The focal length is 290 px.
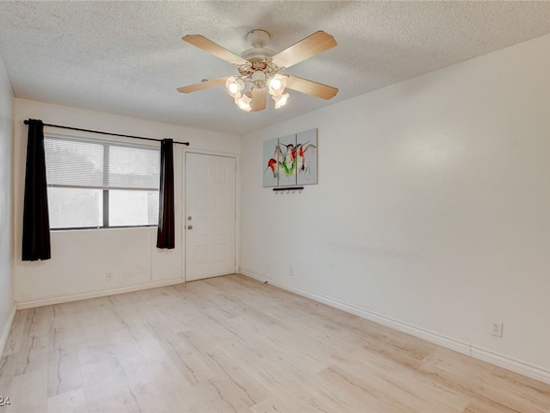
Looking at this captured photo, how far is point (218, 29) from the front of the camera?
2.03 metres

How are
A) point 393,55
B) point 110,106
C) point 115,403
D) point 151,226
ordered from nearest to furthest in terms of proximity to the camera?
point 115,403 < point 393,55 < point 110,106 < point 151,226

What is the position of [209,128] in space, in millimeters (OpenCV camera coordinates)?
(-1102, -1289, 4798)

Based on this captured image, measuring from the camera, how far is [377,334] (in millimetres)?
2900

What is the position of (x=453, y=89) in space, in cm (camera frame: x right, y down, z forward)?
(158, -103, 263)

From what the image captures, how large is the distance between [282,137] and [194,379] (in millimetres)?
3291

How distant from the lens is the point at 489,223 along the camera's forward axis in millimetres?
2444

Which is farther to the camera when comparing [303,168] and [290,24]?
[303,168]

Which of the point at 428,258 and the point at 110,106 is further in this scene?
the point at 110,106

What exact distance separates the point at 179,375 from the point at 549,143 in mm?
3199

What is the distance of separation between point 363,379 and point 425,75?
2.71 meters

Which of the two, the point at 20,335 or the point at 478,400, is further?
the point at 20,335

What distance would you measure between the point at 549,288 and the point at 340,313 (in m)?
1.87

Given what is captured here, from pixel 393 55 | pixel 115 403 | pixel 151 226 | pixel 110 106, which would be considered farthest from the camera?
pixel 151 226

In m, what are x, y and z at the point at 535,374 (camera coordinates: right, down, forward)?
(1.92, 1.24, 2.21)

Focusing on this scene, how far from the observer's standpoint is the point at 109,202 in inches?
158

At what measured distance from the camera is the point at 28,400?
1843 mm

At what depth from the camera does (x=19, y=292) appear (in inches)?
133

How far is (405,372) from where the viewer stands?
2265 mm

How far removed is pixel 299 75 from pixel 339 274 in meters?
2.30

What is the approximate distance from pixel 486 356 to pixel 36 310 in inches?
183

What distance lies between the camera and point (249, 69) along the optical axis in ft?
6.99

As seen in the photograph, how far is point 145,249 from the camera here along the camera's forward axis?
4.31 metres
